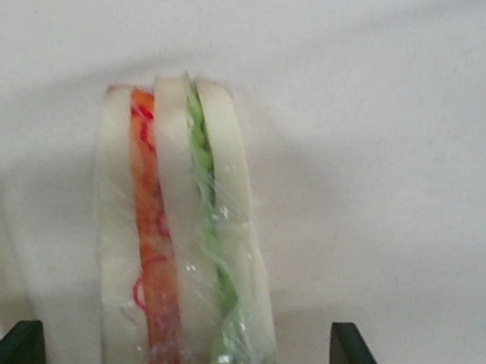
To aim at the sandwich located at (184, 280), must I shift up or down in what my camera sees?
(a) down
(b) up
b
